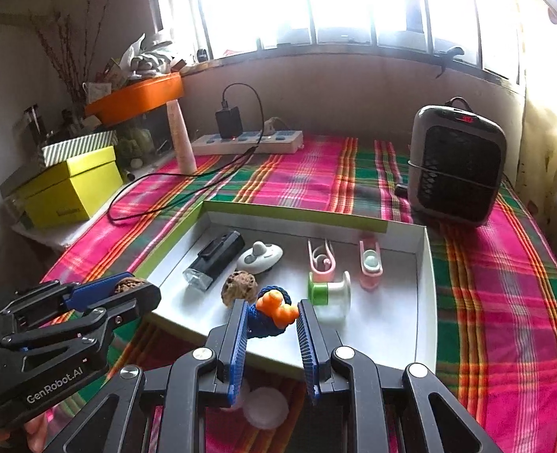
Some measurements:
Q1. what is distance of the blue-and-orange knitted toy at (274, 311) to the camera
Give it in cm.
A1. 10.9

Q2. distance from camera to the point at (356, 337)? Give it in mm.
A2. 160

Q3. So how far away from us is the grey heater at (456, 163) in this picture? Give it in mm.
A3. 202

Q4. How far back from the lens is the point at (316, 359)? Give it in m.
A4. 0.072

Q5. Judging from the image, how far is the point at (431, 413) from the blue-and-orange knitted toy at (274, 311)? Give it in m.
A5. 0.081

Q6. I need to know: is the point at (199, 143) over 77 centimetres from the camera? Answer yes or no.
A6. No

